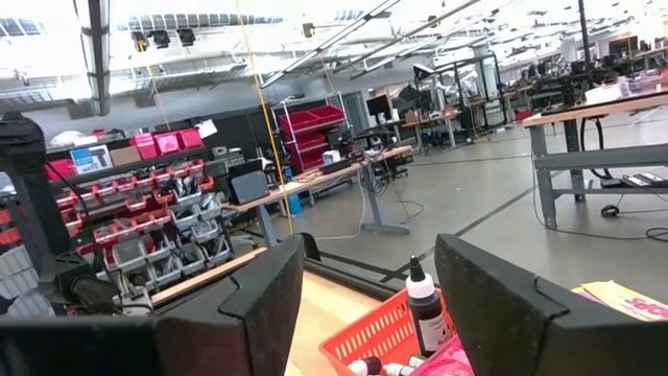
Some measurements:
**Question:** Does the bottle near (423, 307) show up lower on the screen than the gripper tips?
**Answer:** Yes.

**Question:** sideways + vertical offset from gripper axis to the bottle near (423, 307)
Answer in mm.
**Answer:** It's 77 millimetres to the right and 172 millimetres down in the gripper's frame.

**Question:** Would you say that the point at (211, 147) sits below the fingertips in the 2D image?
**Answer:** No.

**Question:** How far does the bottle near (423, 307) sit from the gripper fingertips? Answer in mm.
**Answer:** 259 millimetres in a straight line.

